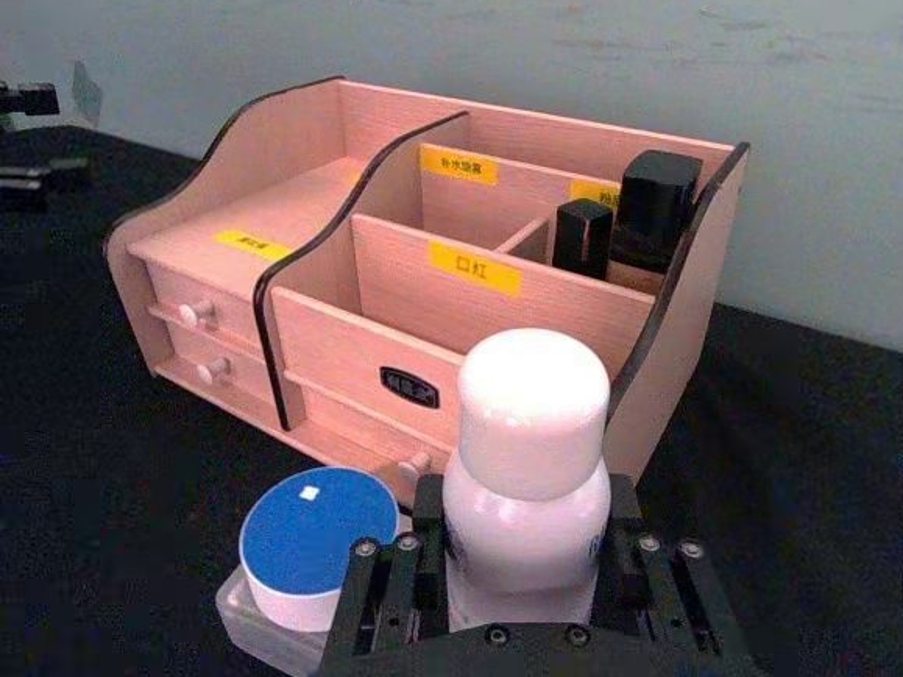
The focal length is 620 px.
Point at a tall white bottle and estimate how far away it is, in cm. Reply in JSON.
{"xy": [524, 479], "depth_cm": 12.9}
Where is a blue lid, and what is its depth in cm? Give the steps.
Pixel: (303, 526)
Edge pixels: (258, 579), (374, 477)
Apparent size = √((374 − 258)² + (579 − 477)²) = 154 px
True size ≈ 5.1 cm
Depth = focal length × true size ÷ apparent size = 620 × 5.1 ÷ 154 = 20.5 cm
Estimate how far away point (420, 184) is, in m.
0.35
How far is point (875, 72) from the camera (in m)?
0.34
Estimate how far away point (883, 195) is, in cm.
36.9
